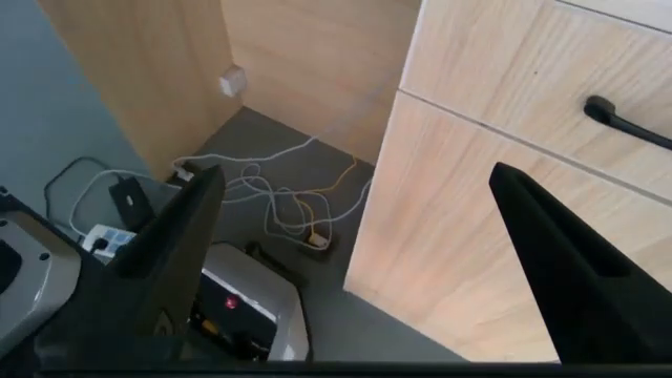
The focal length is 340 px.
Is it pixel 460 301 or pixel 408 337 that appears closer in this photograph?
pixel 460 301

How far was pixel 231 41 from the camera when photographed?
1231 mm

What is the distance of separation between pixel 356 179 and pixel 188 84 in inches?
26.88

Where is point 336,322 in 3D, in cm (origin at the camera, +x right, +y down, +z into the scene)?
(0.1, 42.0, 108.9)

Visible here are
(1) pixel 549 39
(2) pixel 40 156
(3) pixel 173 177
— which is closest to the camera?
(1) pixel 549 39

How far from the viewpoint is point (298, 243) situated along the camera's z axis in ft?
3.984

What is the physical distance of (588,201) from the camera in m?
0.365

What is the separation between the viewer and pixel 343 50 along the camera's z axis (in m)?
1.027

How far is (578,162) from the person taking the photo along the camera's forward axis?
33.5 centimetres

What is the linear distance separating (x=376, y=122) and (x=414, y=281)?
607 millimetres

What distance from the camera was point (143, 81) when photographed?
3.286ft

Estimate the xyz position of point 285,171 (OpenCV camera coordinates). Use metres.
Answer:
(-0.200, -0.073, 1.345)

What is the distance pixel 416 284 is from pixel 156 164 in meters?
0.973

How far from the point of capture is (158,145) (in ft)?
3.843

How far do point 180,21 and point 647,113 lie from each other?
1.118 meters

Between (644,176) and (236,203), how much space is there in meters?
1.173

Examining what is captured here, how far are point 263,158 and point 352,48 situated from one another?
1.892 feet

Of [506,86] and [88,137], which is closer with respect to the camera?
[506,86]

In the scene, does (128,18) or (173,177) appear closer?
(128,18)

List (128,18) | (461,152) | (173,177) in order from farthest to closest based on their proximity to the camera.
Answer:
(173,177) > (128,18) > (461,152)

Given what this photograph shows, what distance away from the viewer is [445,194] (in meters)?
0.471

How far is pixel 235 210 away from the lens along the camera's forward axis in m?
1.274

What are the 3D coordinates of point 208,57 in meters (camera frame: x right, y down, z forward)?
(-0.442, -0.461, 1.180)
